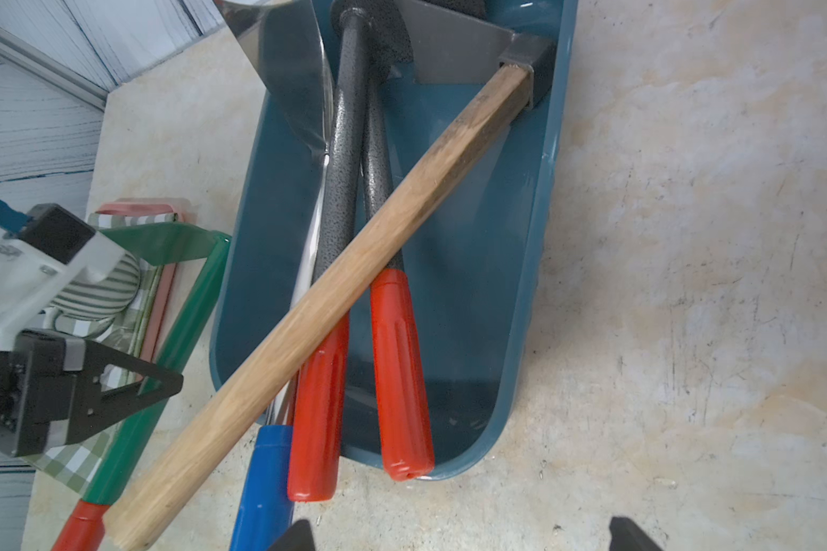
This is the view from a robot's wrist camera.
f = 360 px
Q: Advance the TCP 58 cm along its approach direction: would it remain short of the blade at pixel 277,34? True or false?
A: false
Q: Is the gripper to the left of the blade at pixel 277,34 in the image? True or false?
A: false
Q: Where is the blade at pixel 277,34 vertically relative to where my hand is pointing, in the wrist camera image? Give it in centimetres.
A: 14 up
